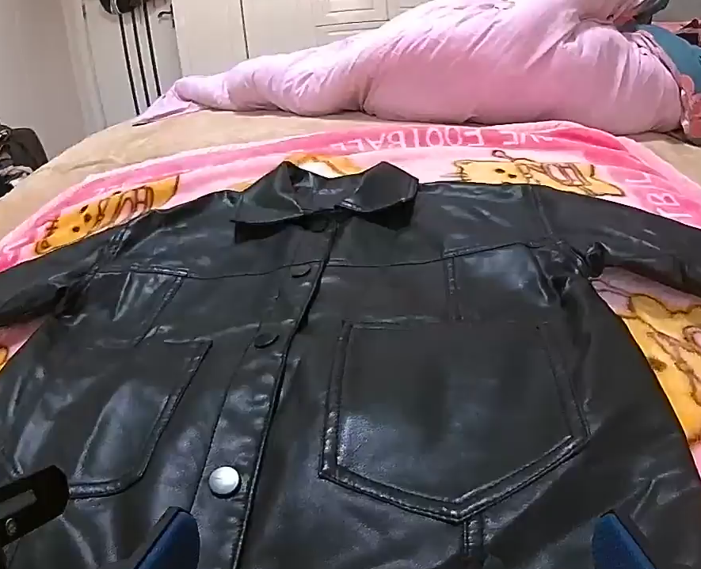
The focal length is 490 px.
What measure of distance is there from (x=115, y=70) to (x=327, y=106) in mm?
2801

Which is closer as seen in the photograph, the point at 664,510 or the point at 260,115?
the point at 664,510

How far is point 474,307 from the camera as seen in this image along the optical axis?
339 millimetres

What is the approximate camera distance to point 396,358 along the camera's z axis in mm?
282

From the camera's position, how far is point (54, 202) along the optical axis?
2.591ft

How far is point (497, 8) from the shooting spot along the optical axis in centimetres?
84.6

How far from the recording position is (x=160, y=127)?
141.7cm

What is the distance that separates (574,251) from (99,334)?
39.2cm

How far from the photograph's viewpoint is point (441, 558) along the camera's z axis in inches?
6.67

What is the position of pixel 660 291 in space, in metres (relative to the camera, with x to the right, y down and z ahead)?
(0.255, -0.005, 0.346)

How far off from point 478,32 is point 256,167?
507mm

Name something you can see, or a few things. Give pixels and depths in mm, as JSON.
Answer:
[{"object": "rolled pink quilt", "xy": [480, 66], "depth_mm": 853}, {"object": "black leather jacket", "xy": [401, 374], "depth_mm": 268}]

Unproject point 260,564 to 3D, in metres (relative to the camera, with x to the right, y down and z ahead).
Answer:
(-0.041, 0.117, 0.180)

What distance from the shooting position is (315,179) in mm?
604

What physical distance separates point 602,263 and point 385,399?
20.8cm

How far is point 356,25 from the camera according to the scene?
2510 mm

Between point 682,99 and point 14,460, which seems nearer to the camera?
point 14,460

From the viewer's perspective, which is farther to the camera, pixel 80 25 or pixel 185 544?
pixel 80 25
